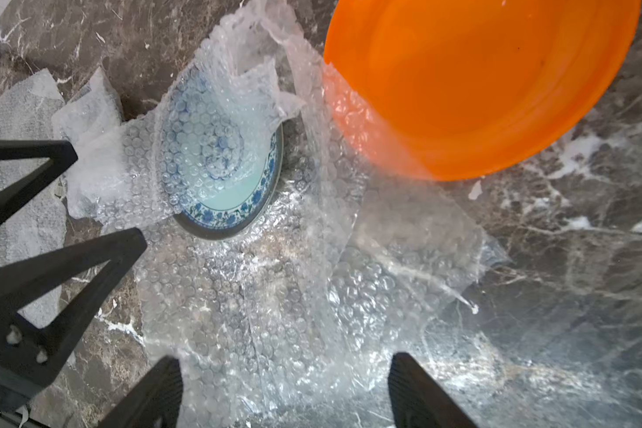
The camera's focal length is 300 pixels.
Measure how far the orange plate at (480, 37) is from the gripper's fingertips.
About 194 millimetres from the orange plate at (480, 37).
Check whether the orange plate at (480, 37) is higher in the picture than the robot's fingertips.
Yes.
